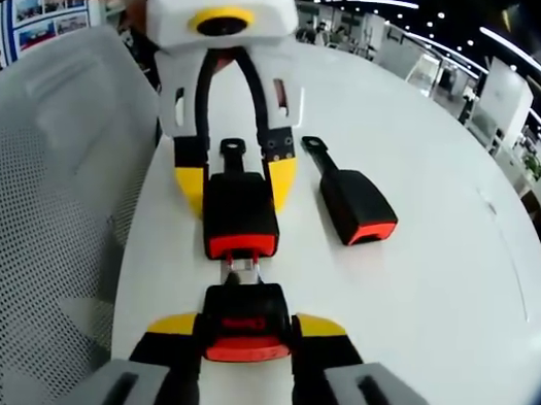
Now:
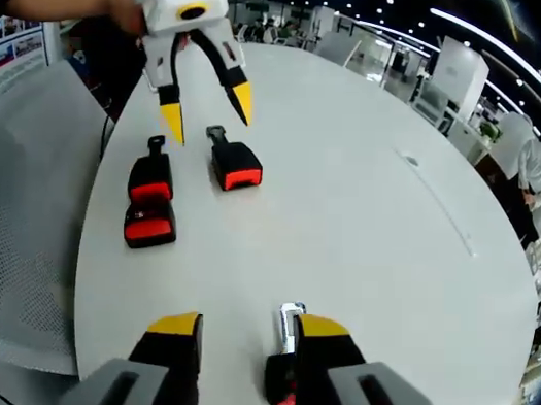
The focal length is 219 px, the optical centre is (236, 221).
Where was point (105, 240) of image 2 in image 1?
[161, 308]
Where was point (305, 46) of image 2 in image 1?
[357, 54]
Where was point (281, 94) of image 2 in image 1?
[367, 107]
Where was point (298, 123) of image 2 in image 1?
[397, 148]
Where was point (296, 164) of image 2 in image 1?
[410, 209]
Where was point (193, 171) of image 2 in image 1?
[296, 205]
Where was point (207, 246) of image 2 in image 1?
hidden
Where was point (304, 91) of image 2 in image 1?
[386, 106]
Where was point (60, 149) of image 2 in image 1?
[90, 143]
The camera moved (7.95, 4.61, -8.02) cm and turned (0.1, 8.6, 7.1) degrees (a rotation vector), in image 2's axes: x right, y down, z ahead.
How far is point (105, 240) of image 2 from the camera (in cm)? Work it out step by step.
Same point in image 1: (161, 308)
Lens distortion: too large to triangulate
Depth by eye ≈ 20.7 cm
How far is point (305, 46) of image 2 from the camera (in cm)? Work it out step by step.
Same point in image 1: (357, 54)
Lens distortion: too large to triangulate
Depth by eye ≈ 355.3 cm
